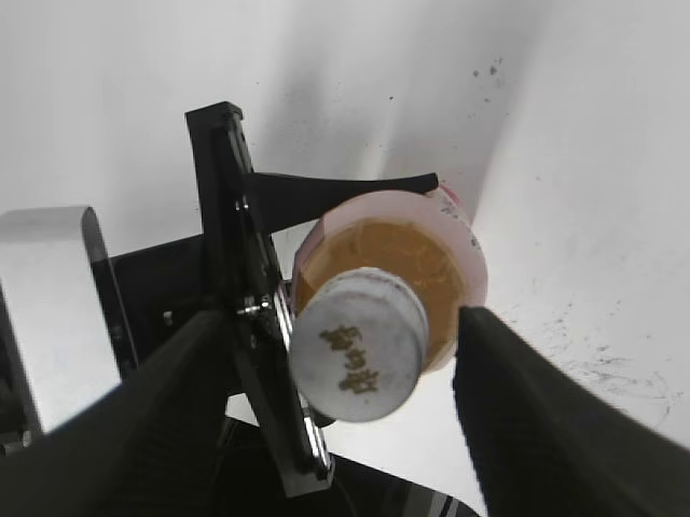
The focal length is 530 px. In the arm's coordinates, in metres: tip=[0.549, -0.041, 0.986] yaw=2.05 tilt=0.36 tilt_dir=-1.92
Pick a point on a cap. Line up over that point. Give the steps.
Cap: pixel (360, 334)
Where the gripper would land: (342, 349)
Gap right in the image: about 0.007 m
Gap up in the image: about 0.009 m
Image right, in the arm's axes = (cos(yaw), sin(yaw)) = (cos(2.05), sin(2.05)) = (-0.461, 0.887)
Image up, in the arm's axes = (-sin(yaw), cos(yaw)) = (-0.887, -0.461)
Move = gap right * image right + gap up * image up = 0.007 * (-0.461, 0.887) + 0.009 * (-0.887, -0.461) = (-0.011, 0.002) m
Target = tip + move = (0.549, -0.041) + (-0.011, 0.002) = (0.538, -0.039) m
Length of the move = sqrt((-0.011)^2 + 0.002^2) = 0.011 m
Lined up to begin with (within 0.02 m)? 0.011 < 0.02, so yes
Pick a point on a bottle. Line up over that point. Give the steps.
Bottle: pixel (384, 253)
Where the gripper would land: (342, 349)
Gap right in the image: about 0.006 m
Gap up in the image: about 0.017 m
Image right, in the arm's axes = (cos(yaw), sin(yaw)) = (cos(2.05), sin(2.05)) = (-0.461, 0.887)
Image up, in the arm's axes = (-sin(yaw), cos(yaw)) = (-0.887, -0.461)
Move = gap right * image right + gap up * image up = 0.006 * (-0.461, 0.887) + 0.017 * (-0.887, -0.461) = (-0.018, -0.003) m
Target = tip + move = (0.549, -0.041) + (-0.018, -0.003) = (0.531, -0.044) m
Length of the move = sqrt((-0.018)^2 + (-0.003)^2) = 0.018 m
Lined up to begin with (within 0.02 m)? 0.018 < 0.02, so yes
